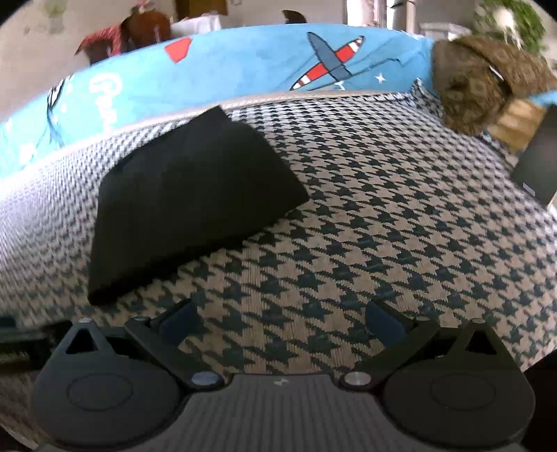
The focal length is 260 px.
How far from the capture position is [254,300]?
0.156m

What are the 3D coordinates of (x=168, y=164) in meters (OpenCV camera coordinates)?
(-0.107, -0.061, 0.233)

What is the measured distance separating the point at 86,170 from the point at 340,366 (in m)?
0.439

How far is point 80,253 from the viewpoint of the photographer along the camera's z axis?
0.664 ft

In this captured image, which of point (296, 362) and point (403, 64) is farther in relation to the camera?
point (403, 64)

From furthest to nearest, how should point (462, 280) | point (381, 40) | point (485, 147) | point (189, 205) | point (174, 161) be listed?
point (381, 40) → point (485, 147) → point (174, 161) → point (189, 205) → point (462, 280)

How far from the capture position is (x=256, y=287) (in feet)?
0.535

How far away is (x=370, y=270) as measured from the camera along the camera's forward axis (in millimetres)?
163

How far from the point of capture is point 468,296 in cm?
13.7

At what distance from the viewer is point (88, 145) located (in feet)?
1.356

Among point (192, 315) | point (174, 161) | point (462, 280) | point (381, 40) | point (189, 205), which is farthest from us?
point (381, 40)

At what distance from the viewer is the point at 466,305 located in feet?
0.437

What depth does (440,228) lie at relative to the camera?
0.183 m

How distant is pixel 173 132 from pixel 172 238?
0.585 feet

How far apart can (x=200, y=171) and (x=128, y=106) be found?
0.380m

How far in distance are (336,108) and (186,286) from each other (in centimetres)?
36.5

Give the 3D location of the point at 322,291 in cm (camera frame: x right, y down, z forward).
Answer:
(2.7, 4.0, 15.6)

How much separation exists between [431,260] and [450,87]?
34.5 centimetres

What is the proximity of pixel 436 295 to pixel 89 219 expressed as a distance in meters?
0.345

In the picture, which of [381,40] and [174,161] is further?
[381,40]

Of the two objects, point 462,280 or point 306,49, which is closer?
point 462,280

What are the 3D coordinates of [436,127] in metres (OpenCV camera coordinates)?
(0.253, -0.164, 0.343)

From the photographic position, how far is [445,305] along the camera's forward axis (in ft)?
0.446
